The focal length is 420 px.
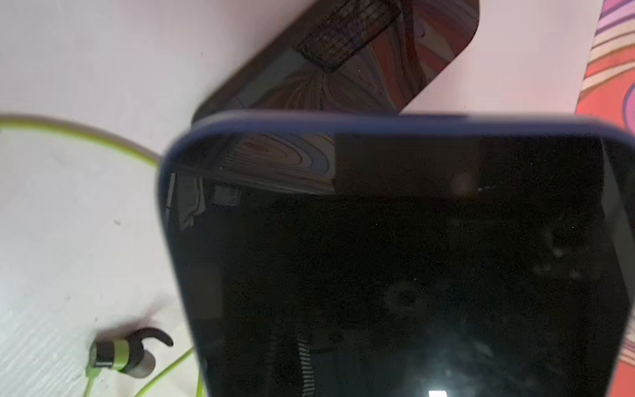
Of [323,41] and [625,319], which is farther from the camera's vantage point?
[323,41]

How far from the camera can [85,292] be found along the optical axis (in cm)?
17.9

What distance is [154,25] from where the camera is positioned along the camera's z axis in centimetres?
14.6

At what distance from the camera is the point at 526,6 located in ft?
0.88

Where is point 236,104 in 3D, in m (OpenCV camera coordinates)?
(-0.027, -0.031, 0.169)

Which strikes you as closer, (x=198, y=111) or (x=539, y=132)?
(x=539, y=132)

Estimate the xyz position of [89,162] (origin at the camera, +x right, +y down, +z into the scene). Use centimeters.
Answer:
(-7.1, -0.9, 15.5)

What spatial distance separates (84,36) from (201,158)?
0.09 m

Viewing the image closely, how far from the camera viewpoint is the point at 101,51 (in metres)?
0.14

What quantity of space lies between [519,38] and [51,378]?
1.033 feet

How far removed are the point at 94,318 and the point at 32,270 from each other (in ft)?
0.11

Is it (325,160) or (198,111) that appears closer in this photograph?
(325,160)

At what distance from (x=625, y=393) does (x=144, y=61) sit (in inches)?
34.08

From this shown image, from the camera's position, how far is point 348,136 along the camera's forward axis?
0.205ft

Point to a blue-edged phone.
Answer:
(406, 348)

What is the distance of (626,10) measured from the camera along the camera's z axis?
371mm

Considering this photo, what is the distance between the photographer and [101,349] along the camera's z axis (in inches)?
7.54

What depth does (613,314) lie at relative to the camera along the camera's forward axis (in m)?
0.06
